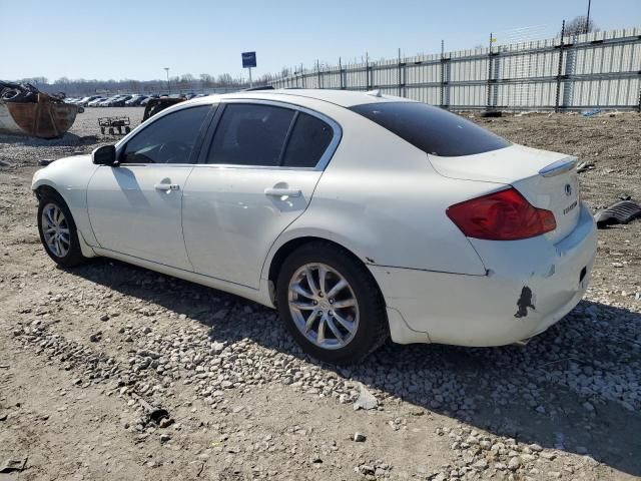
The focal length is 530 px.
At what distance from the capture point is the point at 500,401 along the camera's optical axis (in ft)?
9.41

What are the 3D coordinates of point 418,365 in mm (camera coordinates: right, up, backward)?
(602, -769, -3252)

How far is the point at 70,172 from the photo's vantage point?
191 inches

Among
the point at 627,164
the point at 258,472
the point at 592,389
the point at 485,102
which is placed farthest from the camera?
the point at 485,102

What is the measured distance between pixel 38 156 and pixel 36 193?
1189cm

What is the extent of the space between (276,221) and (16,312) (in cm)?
256

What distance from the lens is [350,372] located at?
10.5ft

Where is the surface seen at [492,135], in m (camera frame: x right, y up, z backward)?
(1.23, 0.75, -3.77)

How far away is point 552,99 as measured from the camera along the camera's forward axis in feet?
67.0

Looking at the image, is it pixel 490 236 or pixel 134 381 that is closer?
pixel 490 236

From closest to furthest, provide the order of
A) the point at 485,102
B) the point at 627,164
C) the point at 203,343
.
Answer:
the point at 203,343
the point at 627,164
the point at 485,102

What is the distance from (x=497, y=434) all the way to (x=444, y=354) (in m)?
0.79

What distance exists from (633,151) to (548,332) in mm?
8965

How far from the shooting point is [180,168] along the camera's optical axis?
3936mm

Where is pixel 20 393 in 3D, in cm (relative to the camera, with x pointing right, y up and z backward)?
(-180, -92, -317)

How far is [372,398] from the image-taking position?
2.97 m

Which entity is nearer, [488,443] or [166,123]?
[488,443]

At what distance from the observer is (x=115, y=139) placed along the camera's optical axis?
70.2ft

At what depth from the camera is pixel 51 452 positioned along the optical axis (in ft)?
8.63

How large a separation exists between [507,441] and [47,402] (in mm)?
2540

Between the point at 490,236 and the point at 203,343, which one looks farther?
the point at 203,343

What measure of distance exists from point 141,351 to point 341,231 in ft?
5.48

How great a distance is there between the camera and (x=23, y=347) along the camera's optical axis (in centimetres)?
374
